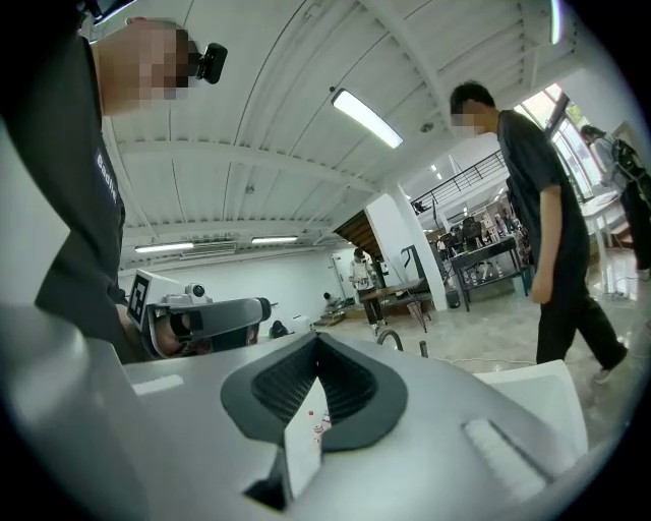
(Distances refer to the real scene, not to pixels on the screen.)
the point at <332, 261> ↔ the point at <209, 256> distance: 4.00 metres
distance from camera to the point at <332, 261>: 5.69 metres
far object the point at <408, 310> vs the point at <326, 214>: The point at <326, 214>
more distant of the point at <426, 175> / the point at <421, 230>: The point at <426, 175>
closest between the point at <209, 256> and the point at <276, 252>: The point at <209, 256>
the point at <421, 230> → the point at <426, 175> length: 6.31 metres
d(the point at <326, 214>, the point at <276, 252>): 1.94 metres
